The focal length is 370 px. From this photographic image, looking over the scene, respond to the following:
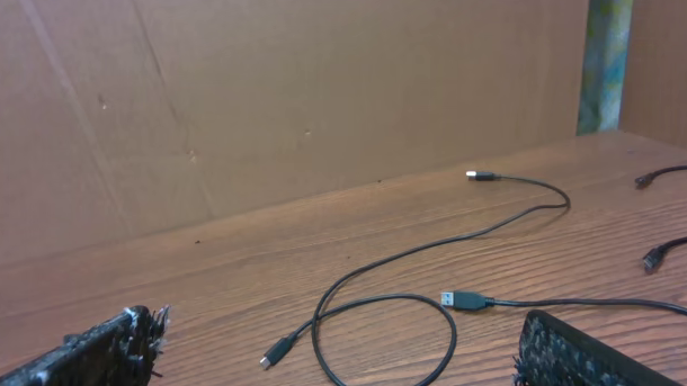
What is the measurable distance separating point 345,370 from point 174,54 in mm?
495

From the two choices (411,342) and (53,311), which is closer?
(411,342)

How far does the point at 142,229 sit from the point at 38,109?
23.5 centimetres

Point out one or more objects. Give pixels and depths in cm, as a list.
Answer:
- small plug [278,352]: 33.1 cm
- brown cardboard wall [327,95]: 58.4 cm
- silver USB plug [461,298]: 34.1 cm

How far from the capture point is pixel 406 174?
0.642 metres

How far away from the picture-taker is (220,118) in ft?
1.905

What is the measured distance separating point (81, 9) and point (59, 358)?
24.12 inches

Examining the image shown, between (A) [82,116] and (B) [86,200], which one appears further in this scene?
(B) [86,200]

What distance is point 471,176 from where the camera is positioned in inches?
22.56

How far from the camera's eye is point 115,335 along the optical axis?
0.076 m

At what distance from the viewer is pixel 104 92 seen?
0.548 m

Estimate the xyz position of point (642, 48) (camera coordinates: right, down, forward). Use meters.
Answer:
(0.473, -0.228, 0.570)

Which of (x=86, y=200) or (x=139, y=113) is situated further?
(x=86, y=200)

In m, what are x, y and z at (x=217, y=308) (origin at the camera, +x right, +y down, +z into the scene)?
(-0.141, 0.130, 0.410)

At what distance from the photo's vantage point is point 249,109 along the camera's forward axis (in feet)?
1.903

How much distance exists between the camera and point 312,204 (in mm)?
611

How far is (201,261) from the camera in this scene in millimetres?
514

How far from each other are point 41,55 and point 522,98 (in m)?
0.746
